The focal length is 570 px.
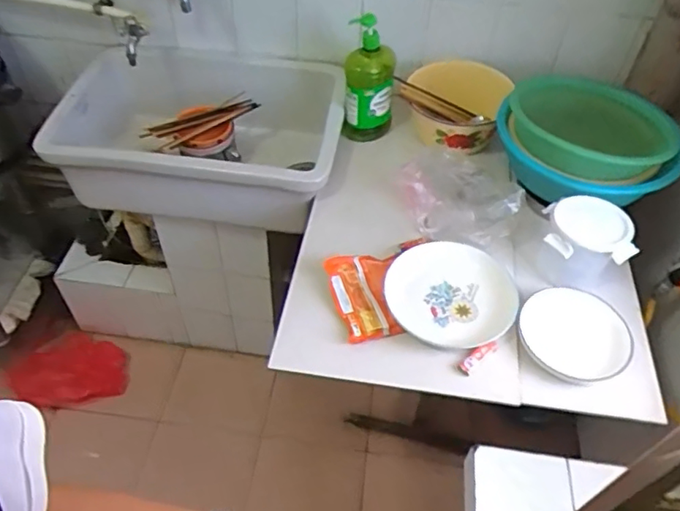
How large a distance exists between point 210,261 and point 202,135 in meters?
0.306

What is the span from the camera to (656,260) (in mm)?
1219

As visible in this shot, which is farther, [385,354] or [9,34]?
[9,34]

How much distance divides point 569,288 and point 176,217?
814 mm

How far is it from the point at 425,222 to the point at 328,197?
21.5cm

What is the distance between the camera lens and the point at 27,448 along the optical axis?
41.0 cm

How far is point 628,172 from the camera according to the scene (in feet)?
3.293

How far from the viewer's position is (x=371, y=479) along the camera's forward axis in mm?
1481

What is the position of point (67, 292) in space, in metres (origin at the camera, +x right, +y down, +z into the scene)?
(-0.742, 0.101, 1.555)

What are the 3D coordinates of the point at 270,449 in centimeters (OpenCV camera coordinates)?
(-18.4, 51.6, 152.3)

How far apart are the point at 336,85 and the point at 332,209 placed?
33.9 centimetres

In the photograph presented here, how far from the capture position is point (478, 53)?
1300mm

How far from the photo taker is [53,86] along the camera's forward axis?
148.3cm

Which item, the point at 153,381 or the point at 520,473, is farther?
the point at 153,381

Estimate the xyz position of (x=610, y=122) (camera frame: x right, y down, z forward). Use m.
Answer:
(0.544, -0.267, 1.149)

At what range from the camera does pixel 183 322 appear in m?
1.592

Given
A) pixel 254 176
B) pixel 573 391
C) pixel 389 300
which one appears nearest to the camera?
pixel 573 391

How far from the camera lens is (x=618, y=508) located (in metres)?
0.476

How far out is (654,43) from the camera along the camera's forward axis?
1.090m

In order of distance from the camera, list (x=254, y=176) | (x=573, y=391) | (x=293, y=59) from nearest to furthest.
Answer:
(x=573, y=391), (x=254, y=176), (x=293, y=59)

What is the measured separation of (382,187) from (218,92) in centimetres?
58.5

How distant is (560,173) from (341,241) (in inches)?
16.74

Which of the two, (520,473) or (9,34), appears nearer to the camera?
(520,473)
